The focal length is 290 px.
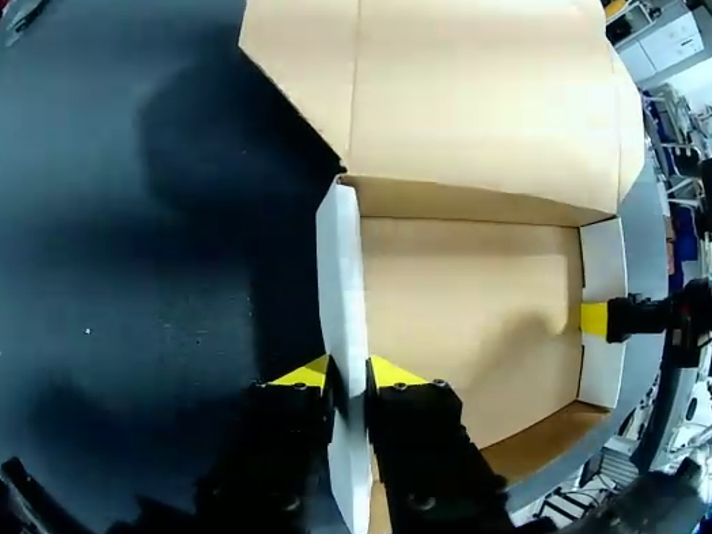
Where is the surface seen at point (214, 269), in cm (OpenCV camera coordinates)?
(-5.7, 0.2, 10.5)

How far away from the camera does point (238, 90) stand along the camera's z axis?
0.11 metres

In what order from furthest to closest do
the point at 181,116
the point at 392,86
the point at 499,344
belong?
the point at 499,344 → the point at 181,116 → the point at 392,86

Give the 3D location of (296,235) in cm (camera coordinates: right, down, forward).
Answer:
(-2.4, -1.3, 11.5)

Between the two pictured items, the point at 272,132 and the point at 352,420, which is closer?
the point at 352,420

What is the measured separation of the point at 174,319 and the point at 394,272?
0.10 m

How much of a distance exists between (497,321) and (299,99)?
0.443ft

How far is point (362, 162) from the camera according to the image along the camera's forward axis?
0.270 ft

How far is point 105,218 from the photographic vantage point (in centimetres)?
9.1

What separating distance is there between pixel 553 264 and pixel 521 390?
81 mm

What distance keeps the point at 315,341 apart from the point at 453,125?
0.10 m

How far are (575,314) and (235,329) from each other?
210 millimetres

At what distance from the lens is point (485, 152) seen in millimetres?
89

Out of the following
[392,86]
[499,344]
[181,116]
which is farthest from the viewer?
[499,344]

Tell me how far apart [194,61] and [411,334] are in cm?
17.5

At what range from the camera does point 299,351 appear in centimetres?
11.3

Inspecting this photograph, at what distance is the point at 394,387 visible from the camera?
3.12 inches

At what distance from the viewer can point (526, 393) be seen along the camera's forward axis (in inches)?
5.65

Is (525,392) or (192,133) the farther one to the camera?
(525,392)

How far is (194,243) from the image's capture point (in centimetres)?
10.3

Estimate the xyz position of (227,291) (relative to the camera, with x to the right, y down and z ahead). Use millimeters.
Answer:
(-51, 10, 106)

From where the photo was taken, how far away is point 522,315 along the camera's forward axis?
0.14 m
